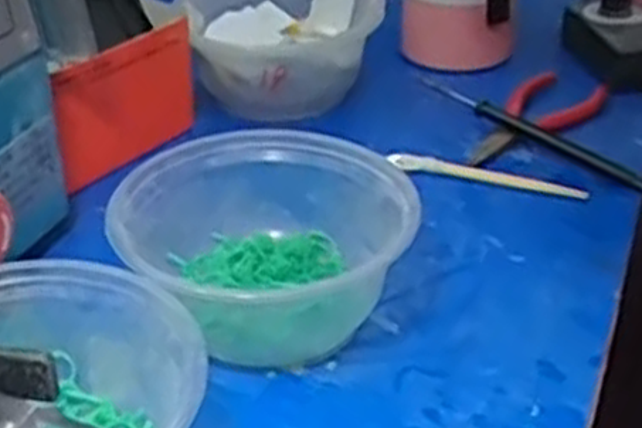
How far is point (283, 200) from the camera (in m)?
0.42
